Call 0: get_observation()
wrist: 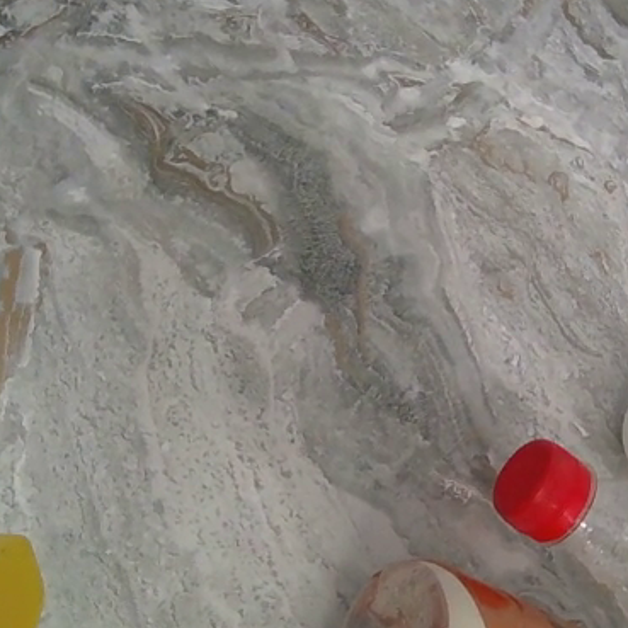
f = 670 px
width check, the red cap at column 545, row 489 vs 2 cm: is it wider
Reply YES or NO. YES
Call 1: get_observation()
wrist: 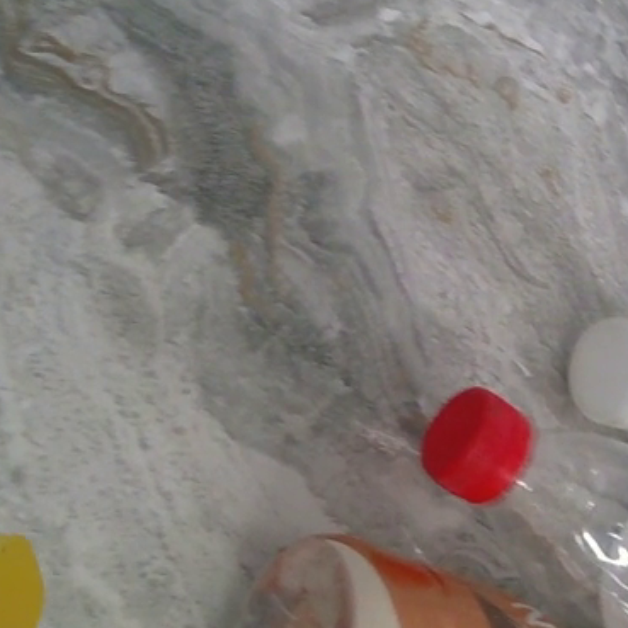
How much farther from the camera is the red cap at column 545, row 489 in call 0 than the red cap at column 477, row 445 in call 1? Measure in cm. 2.8 cm
